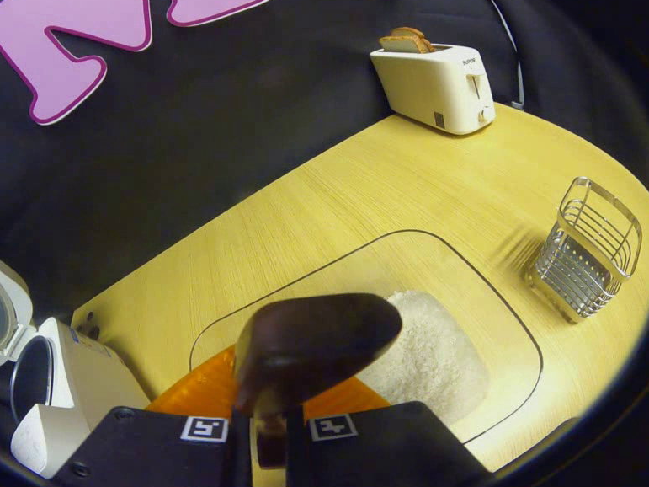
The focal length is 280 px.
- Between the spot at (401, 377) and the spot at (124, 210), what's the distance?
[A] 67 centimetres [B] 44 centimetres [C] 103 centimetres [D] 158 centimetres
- B
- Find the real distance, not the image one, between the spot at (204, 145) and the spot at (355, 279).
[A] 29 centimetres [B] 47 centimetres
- A
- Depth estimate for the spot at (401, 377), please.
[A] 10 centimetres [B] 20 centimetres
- B
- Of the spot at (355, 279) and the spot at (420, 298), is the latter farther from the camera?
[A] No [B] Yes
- A
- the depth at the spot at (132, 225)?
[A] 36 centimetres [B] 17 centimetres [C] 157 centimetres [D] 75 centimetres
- A
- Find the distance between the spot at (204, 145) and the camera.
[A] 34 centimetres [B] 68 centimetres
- A
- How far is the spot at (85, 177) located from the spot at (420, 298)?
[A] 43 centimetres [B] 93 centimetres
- A
